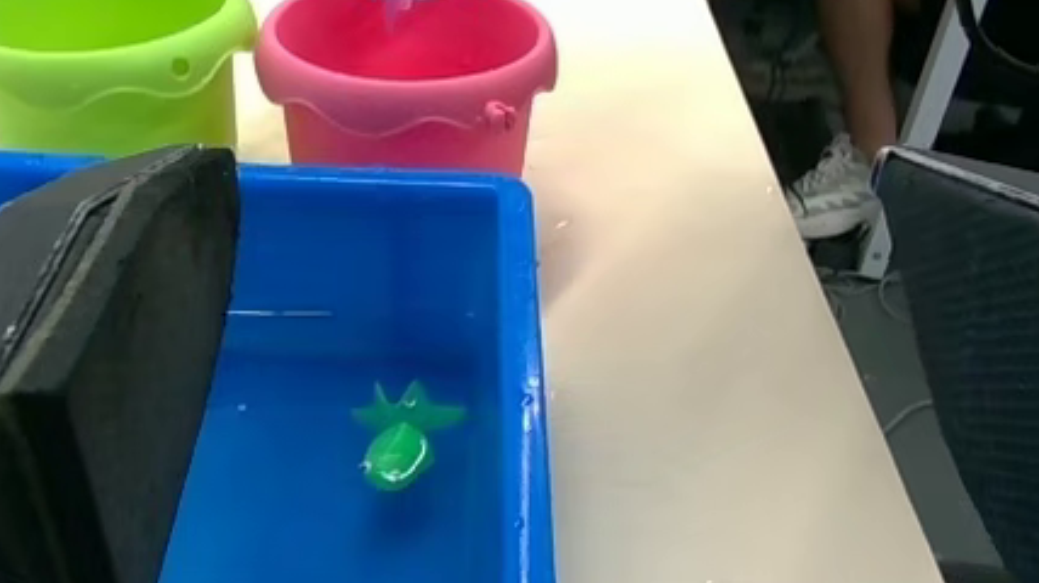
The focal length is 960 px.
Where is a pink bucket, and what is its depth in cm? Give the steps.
Location: (430, 88)
Edges: (255, 65), (555, 83)
Span in pixels = √((555 − 255)² + (83 − 65)²) = 301 px
Actual span ≈ 10.9 cm
Distance from the camera = focal length × actual span ÷ span in pixels = 960 × 10.9 ÷ 301 = 34.8 cm
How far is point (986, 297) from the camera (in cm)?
7.9
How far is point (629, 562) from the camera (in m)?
0.282
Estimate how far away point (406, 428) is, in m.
0.295
